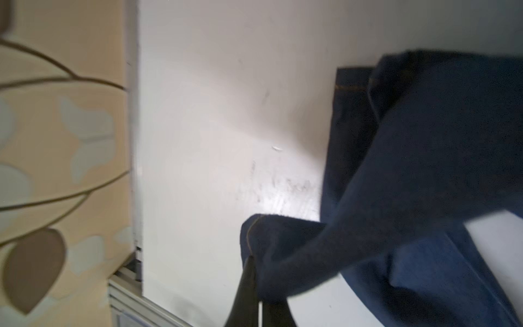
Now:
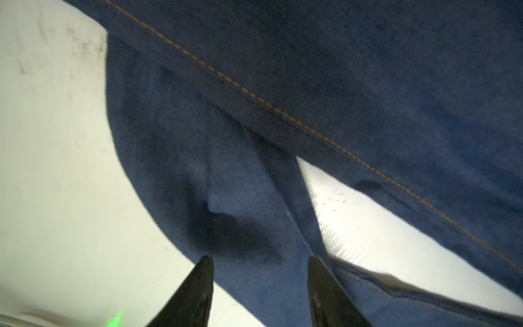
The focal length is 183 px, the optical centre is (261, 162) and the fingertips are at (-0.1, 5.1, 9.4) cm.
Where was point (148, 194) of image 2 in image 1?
[353, 277]
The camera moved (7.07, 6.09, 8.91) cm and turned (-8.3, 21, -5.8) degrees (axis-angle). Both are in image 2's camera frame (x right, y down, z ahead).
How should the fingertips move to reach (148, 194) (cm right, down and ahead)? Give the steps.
Same point in image 1: (353, 277)
Lens distortion: small
Corrected for the turn = (353, 277) rotated by (8.3, -21, 5.8) degrees = (267, 239)
Parallax in x = 267 − 148 = 119 px
Pixels from centre = 267 − 261 = 6 px
Depth = (focal length × move right − pixels from centre × move ahead) ÷ parallax = (183 × 7.07 − 6 × 8.91) ÷ 119 = (1293.81 − 53.46) ÷ 119 = 1240.35 ÷ 119 = 10.4 cm
Right of the camera = (x − centre x) × depth ÷ focal length = (148 − 261) × 10.4 ÷ 183 = -6.4 cm
Down from the camera = (y − centre y) × depth ÷ focal length = (194 − 162) × 10.4 ÷ 183 = 1.8 cm
Offset = (right, down, depth) − fingertips = (-6.4, 1.8, 10.4) − (-0.1, 5.1, 9.4) = (-6.3, -3.3, 1.0) cm
Is that point where the fingertips would close? no
